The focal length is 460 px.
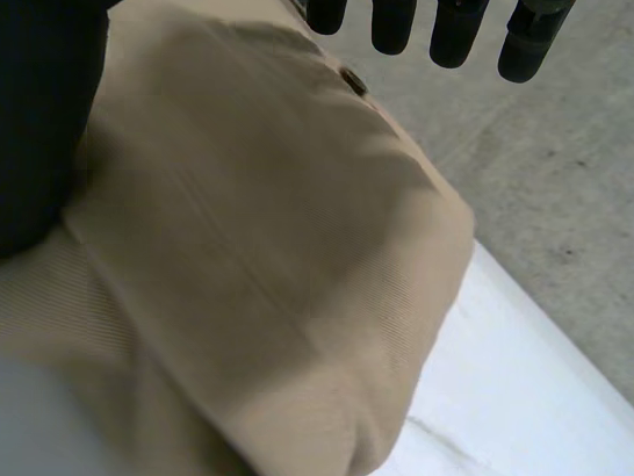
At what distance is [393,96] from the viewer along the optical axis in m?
0.737

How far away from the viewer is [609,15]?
1.933 ft

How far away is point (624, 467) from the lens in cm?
34.6

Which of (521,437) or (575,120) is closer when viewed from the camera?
(521,437)

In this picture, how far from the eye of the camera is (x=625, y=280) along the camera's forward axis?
585 mm

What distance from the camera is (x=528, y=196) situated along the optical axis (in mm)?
639

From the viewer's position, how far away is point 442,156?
0.698 meters

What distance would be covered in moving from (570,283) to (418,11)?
1.533ft

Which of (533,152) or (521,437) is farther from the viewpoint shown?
(533,152)

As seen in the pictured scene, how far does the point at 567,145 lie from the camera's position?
0.615m

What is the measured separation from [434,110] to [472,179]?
0.122m

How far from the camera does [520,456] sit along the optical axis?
0.233 metres

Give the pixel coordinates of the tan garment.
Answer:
(265, 249)

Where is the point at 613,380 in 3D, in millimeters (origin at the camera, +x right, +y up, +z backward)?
(377, -181, -592)

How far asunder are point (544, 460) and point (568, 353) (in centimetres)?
32.7

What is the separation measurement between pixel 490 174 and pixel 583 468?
45.5cm

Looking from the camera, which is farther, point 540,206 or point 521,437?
point 540,206

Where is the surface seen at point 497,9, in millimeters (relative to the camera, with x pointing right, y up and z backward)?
(263, 333, -657)
